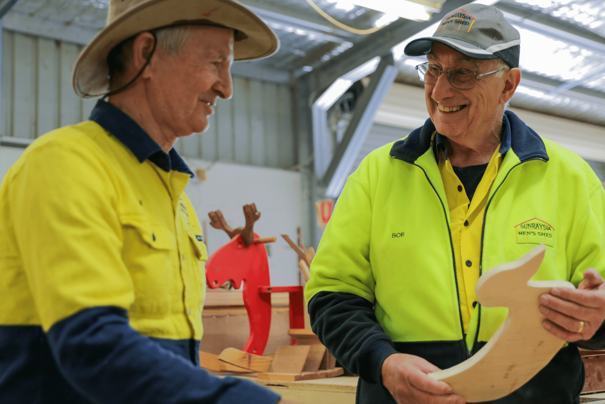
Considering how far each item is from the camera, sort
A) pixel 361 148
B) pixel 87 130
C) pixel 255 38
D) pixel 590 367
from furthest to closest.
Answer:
pixel 361 148 > pixel 590 367 > pixel 255 38 > pixel 87 130

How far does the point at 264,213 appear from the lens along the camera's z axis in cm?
714

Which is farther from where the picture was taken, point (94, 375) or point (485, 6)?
point (485, 6)

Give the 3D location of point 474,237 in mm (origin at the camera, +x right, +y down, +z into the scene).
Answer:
(427, 87, 1564)

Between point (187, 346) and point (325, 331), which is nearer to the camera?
point (187, 346)

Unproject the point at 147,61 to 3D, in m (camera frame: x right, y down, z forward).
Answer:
(-0.30, -0.27, 1.24)

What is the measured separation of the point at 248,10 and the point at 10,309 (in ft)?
2.35

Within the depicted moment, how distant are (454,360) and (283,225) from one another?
229 inches

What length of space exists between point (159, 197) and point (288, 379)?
1.76 m

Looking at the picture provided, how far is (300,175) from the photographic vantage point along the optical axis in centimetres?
749

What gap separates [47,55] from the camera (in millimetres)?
6111

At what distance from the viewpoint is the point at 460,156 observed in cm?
175

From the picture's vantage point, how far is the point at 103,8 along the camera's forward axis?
601 centimetres

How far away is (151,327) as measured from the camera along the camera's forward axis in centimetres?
109

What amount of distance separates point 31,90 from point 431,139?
5.18 meters

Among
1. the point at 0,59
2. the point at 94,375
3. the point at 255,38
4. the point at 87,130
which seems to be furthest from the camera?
the point at 0,59

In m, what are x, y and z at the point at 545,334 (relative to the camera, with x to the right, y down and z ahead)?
(0.49, 0.27, 1.28)

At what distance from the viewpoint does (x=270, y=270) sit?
276 inches

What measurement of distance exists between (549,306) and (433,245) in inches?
14.6

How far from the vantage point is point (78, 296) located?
909mm

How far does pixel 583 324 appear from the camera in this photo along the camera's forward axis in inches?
51.2

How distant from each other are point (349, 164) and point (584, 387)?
16.5 ft

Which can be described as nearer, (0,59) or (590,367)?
(590,367)
